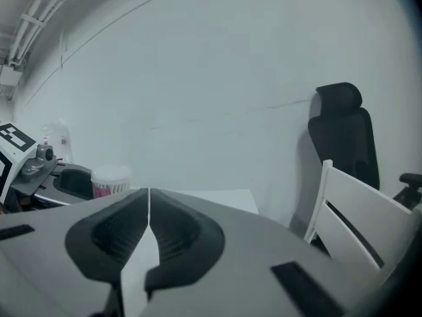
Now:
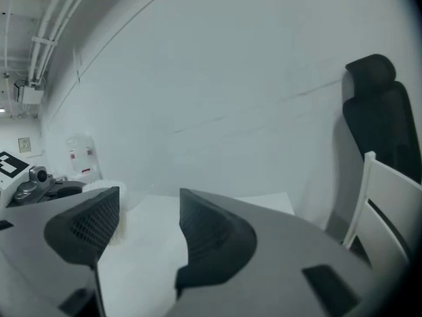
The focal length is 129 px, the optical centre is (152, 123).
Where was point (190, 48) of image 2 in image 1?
[176, 52]
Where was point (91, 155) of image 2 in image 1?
[65, 144]
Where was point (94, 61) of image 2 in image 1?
[80, 49]
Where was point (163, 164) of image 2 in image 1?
[137, 158]
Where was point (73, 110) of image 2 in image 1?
[51, 96]
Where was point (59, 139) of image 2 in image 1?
[32, 125]
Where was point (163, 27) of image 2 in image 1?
[155, 28]
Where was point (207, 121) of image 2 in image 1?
[182, 121]
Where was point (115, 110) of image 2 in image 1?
[95, 101]
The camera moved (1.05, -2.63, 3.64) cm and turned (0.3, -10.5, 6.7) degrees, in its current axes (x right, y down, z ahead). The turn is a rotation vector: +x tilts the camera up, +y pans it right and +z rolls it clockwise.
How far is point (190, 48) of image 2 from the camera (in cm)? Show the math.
Match in image 1: (176, 52)
Lens distortion: too large to triangulate
Depth ≈ 71.1 cm
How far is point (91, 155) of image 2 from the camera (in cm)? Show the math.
Match in image 1: (65, 144)
Lens distortion: too large to triangulate
Depth ≈ 138.1 cm
